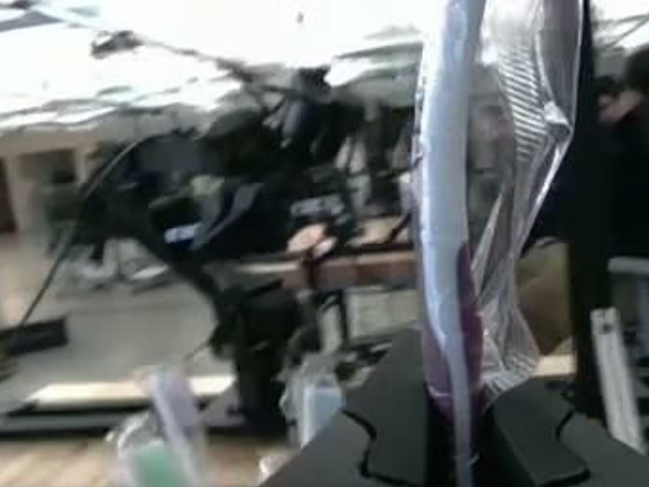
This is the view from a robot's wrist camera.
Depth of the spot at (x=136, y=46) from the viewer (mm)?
4685

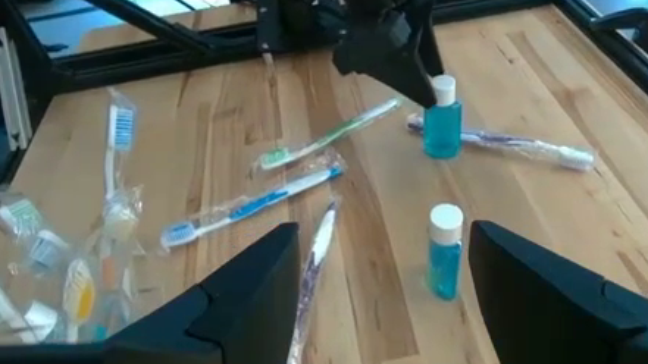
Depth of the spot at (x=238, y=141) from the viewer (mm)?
546

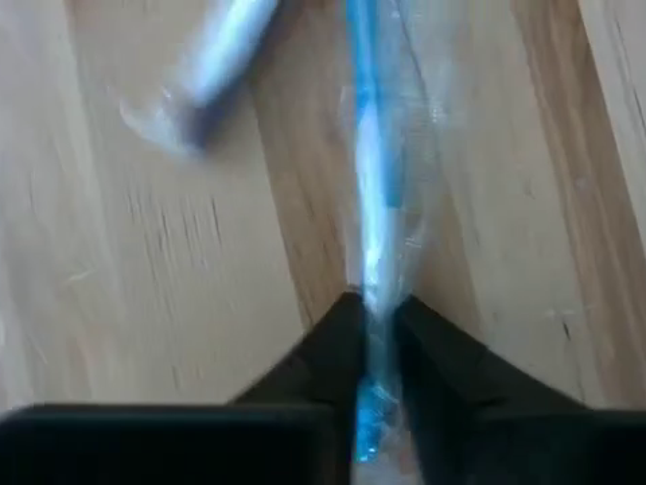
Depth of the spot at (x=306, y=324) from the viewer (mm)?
74

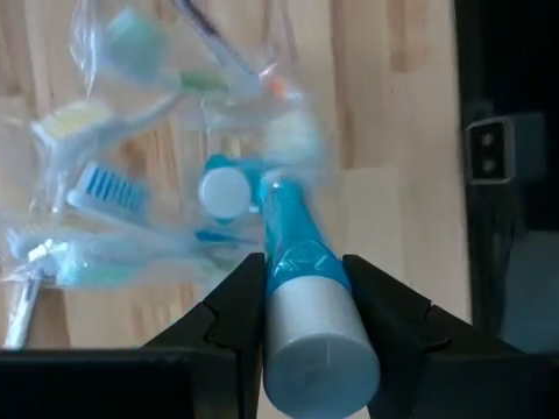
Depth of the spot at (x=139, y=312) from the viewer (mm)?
284

